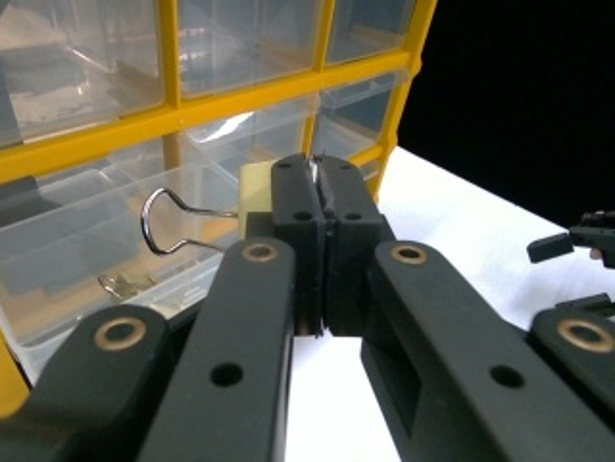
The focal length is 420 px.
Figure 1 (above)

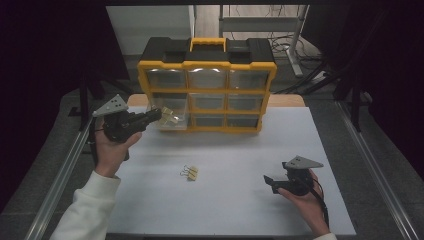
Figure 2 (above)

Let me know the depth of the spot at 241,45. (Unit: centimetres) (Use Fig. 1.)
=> about 24.3 cm
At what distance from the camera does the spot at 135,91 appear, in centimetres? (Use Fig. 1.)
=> about 20.8 cm
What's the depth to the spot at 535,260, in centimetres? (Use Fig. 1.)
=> about 45.3 cm
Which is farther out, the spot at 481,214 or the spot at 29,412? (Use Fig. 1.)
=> the spot at 481,214
